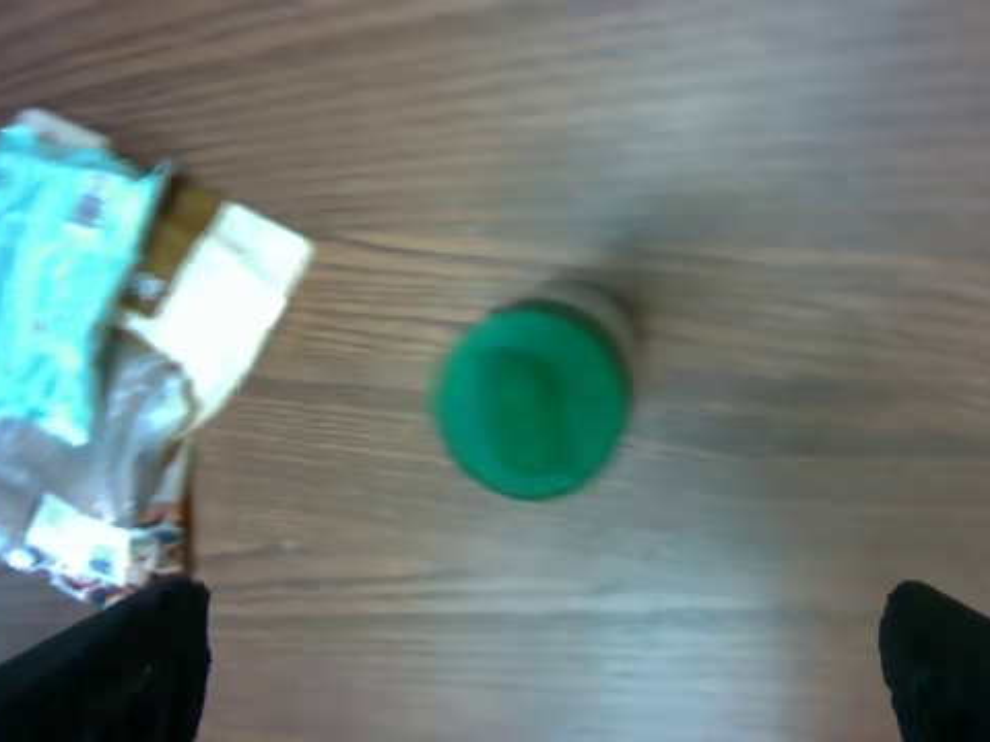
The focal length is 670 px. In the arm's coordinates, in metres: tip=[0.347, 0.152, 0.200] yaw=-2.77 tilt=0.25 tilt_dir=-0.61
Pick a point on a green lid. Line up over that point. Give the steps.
Green lid: pixel (533, 384)
Going straight down, the gripper lands at: (617, 393)
Offset right in the picture ~ -0.027 m
Offset up in the picture ~ 0.002 m
Picture right, in the arm's axes = (cos(yaw), sin(yaw)) = (cos(-2.77), sin(-2.77)) = (-0.932, -0.363)
Picture up, in the arm's axes = (-sin(yaw), cos(yaw)) = (0.363, -0.932)
Move = offset right * picture right + offset up * picture up = -0.027 * (-0.932, -0.363) + 0.002 * (0.363, -0.932) = (0.026, 0.008) m
Goal = tip + move = (0.347, 0.152) + (0.026, 0.008) = (0.373, 0.160) m
Distance to move = sqrt(0.026**2 + 0.008**2) = 0.027 m
Lined up before moving (within 0.02 m)? 0.027 >= 0.02, so no
